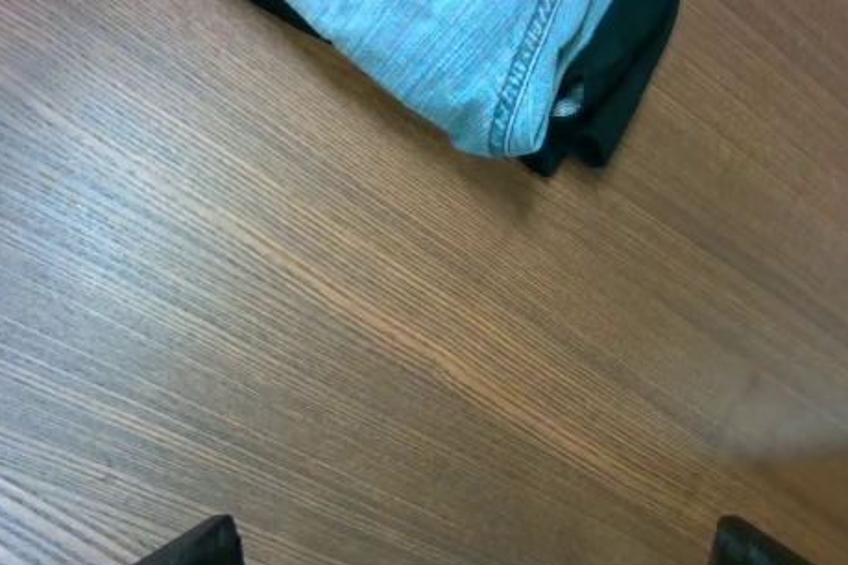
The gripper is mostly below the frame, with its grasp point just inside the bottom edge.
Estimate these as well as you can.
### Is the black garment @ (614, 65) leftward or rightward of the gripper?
right

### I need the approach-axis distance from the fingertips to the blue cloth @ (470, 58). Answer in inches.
7.6 inches

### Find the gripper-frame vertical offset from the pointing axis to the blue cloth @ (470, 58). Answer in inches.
up 2.6 inches

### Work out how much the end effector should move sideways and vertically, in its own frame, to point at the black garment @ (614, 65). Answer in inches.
right 2.5 inches, then up 2.4 inches

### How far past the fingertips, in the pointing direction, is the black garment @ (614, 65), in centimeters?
24.3 centimeters

